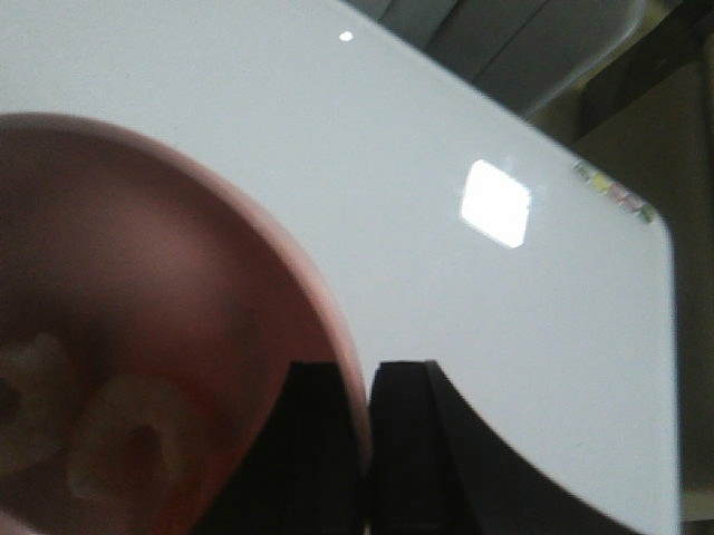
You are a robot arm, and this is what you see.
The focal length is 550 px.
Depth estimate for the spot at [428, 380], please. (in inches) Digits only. 4.1
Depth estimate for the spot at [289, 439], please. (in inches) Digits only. 3.4
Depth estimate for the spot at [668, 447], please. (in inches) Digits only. 23.9
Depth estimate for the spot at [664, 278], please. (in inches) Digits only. 29.4
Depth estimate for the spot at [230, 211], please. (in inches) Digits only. 6.0
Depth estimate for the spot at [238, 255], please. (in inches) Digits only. 6.2
